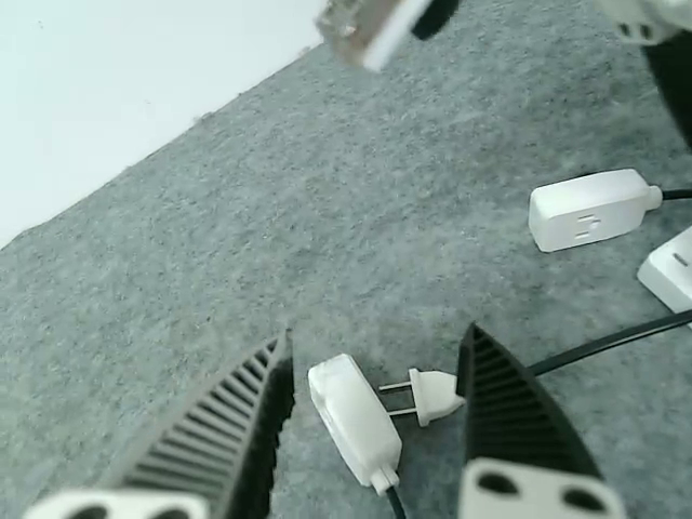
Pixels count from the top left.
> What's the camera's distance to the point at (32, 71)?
Around 36.8cm
